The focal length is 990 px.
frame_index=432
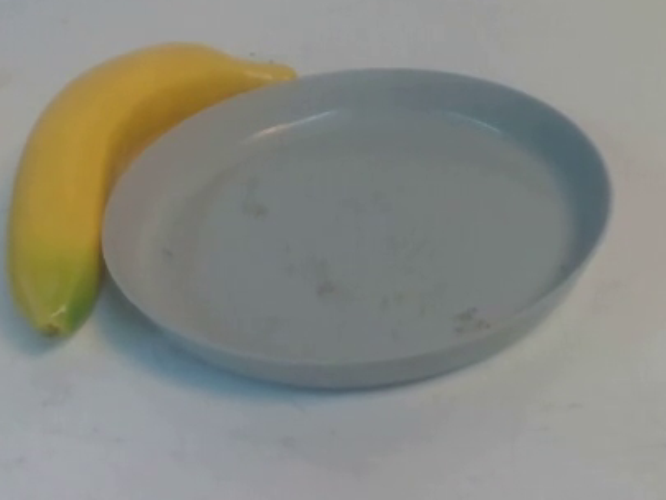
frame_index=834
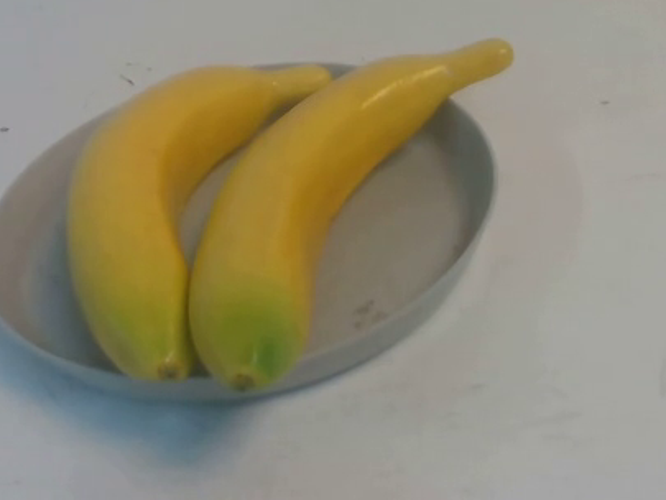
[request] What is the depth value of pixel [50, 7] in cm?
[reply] 54.1 centimetres
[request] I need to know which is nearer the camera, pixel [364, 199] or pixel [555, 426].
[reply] pixel [555, 426]
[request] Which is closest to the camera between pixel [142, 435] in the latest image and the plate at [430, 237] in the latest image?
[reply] pixel [142, 435] in the latest image
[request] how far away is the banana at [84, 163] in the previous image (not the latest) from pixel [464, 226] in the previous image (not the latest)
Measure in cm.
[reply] 14.3 centimetres
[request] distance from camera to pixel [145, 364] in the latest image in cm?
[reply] 27.4 centimetres
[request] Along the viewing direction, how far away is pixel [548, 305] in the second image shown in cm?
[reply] 31.9 centimetres
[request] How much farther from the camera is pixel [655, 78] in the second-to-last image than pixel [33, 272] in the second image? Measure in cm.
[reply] 9.1 centimetres
